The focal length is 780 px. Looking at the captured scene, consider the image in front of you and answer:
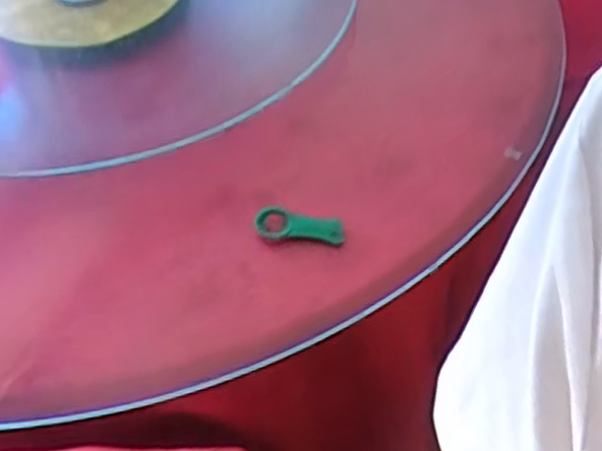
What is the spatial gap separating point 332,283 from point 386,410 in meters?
0.210

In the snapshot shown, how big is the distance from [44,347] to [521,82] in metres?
0.826

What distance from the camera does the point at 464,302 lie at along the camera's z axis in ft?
3.289

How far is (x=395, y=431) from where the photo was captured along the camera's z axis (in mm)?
1039

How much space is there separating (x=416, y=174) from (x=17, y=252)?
53.8 cm

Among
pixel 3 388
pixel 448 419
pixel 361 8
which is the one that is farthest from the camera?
pixel 361 8

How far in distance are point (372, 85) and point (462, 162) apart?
19.3cm

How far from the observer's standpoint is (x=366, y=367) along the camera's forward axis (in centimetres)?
93.4

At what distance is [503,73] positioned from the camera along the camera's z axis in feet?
4.066

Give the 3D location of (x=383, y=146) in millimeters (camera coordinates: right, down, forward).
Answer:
(116, -110, 1090)

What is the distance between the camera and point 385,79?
1.229m

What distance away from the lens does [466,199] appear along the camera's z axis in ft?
3.292

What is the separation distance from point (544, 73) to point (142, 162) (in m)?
0.668

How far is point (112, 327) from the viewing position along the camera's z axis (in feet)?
2.942

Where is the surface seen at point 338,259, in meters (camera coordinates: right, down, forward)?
(0.044, 0.041, 0.932)

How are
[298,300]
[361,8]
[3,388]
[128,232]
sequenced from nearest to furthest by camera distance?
[3,388], [298,300], [128,232], [361,8]

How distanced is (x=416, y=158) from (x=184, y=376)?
472 mm

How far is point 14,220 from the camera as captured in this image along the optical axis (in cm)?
99.4

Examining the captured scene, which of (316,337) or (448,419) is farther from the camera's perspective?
(316,337)

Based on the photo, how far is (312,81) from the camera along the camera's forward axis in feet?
3.688

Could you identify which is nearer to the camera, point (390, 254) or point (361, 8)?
point (390, 254)

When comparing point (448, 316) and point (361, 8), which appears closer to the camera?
point (448, 316)

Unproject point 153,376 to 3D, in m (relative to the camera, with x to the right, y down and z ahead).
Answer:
(-0.154, 0.158, 0.811)
